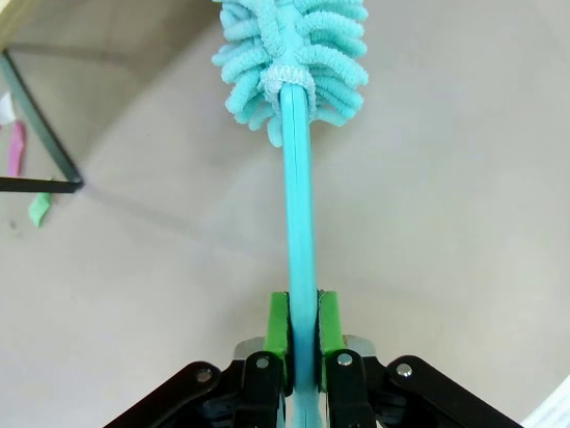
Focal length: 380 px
How long would a straight line from point (145, 335) to point (256, 364) be, in inches?
7.8

Need depth of point (483, 244) from the camera. (in inches)
9.5

Kindly provide the distance between point (459, 97) and point (561, 245). (in inches)
5.5

Which one's nearer, point (256, 364) or point (561, 245)?
point (256, 364)

If I'm looking through this camera, how far away is point (198, 194), in inches?
10.2

